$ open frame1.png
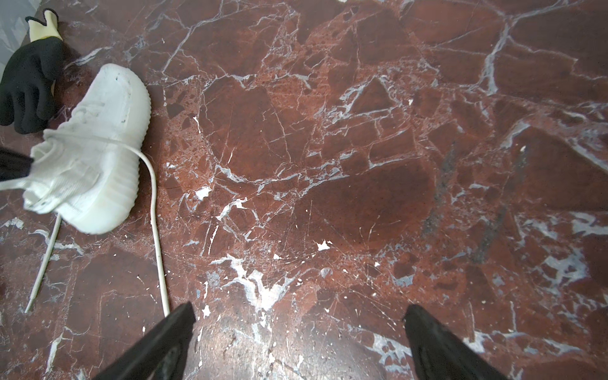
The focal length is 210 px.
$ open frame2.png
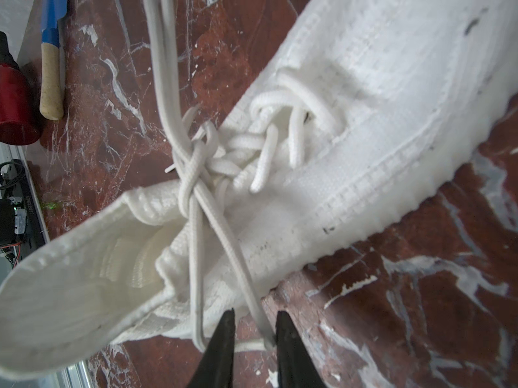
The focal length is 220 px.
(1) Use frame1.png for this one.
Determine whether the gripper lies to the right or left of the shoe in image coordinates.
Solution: right
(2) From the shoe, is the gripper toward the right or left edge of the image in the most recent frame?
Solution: left
